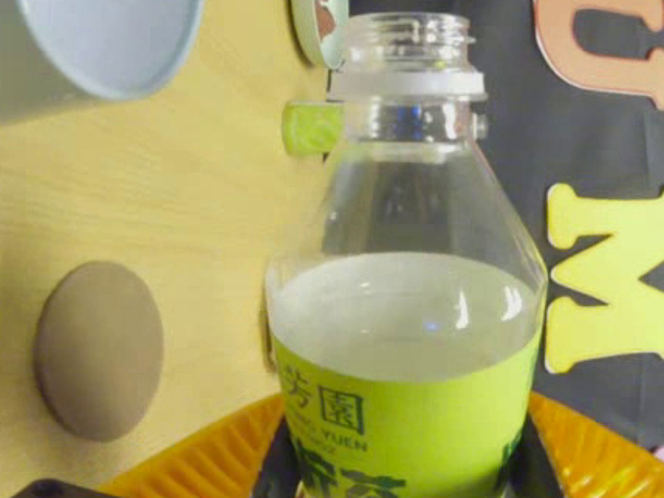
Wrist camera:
Q: Let me know the depth of point x=452, y=419.
A: Approx. 91mm.
Q: I want to know how far point x=444, y=260 is from the camera.
A: Approx. 88mm.
Q: depth of point x=649, y=438
A: Approx. 693mm.
